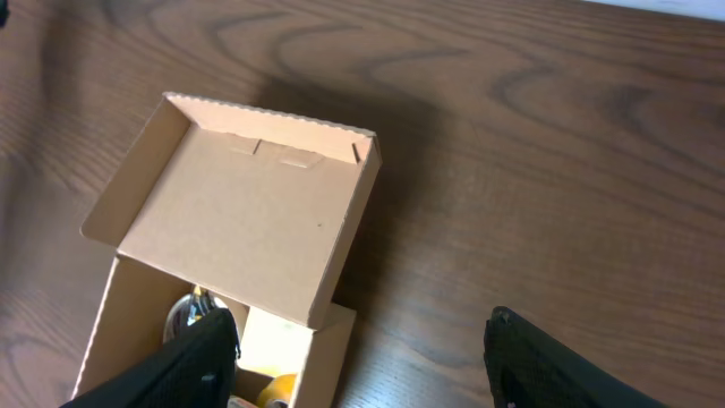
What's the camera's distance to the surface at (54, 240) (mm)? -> 471 mm
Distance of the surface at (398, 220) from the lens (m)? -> 0.342 m
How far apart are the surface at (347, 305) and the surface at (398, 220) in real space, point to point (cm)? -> 9.3 cm
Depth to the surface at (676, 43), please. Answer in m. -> 0.291 m
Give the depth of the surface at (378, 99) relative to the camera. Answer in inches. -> 14.2 in
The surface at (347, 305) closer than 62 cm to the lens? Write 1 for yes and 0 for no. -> 1
